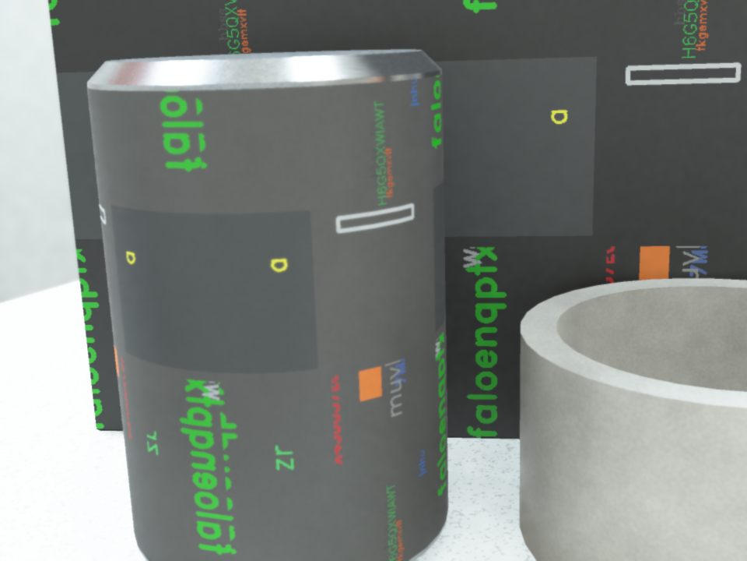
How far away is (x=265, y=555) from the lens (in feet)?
0.625

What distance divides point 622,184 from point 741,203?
0.101 feet

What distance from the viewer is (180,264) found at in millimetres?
179

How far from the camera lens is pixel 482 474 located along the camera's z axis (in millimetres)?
253

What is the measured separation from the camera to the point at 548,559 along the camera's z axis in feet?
0.673

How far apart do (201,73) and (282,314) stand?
4.6 centimetres

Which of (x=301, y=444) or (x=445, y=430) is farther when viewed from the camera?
(x=445, y=430)

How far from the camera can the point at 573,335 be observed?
9.25 inches

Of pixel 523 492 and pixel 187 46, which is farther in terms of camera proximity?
pixel 187 46

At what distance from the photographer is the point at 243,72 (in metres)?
0.169

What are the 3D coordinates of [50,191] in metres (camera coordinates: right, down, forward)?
(-0.873, -0.241, 2.585)

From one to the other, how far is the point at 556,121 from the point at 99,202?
119 mm

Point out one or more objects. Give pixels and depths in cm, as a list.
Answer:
- can (278, 301): 17.7 cm

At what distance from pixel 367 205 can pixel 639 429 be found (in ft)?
0.216

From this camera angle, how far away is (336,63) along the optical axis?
173 mm

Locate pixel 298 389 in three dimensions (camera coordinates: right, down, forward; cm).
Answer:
(-1.4, 2.1, 18.2)

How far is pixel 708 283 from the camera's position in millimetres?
249

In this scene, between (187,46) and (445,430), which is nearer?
(445,430)
